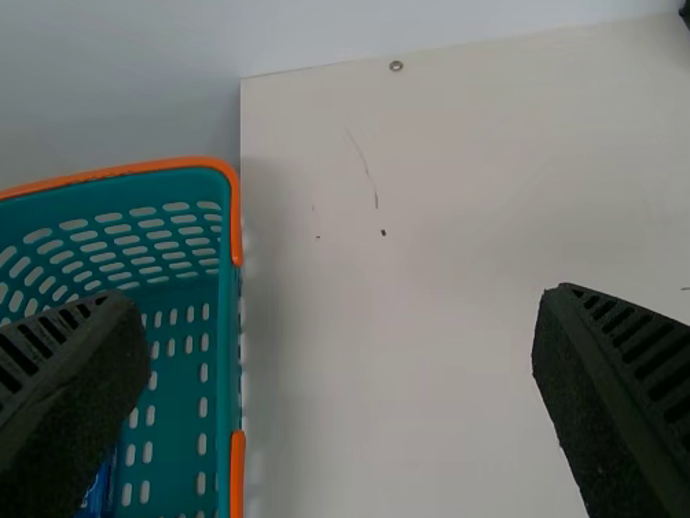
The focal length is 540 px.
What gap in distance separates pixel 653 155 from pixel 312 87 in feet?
1.123

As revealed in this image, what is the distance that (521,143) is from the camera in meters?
0.497

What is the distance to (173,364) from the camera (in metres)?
0.593

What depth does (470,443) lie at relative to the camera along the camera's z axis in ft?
1.241

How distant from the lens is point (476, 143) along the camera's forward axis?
50.4 cm

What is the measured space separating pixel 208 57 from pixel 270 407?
1.190 feet

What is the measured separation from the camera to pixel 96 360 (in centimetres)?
9.6

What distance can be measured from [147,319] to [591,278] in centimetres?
47.5

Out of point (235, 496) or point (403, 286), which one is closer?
point (235, 496)

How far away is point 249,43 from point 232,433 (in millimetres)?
388

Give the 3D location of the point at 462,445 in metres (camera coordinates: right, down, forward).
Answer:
(0.084, 0.133, 0.378)

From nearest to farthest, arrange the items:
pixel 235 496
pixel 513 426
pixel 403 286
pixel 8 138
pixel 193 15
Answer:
pixel 235 496 < pixel 513 426 < pixel 403 286 < pixel 193 15 < pixel 8 138

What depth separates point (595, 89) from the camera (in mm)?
514

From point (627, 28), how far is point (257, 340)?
49.5 centimetres

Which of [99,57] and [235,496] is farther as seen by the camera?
[99,57]

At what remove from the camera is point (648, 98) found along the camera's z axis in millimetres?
500

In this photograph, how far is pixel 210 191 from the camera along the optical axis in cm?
48.6

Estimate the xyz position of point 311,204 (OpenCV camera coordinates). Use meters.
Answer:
(-0.030, -0.051, 0.498)

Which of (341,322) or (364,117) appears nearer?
(341,322)

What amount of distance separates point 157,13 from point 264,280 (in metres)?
0.276

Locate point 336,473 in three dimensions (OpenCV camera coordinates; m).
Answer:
(-0.006, 0.153, 0.383)

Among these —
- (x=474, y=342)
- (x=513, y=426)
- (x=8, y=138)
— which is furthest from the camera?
(x=8, y=138)

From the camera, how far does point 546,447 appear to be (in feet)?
1.211
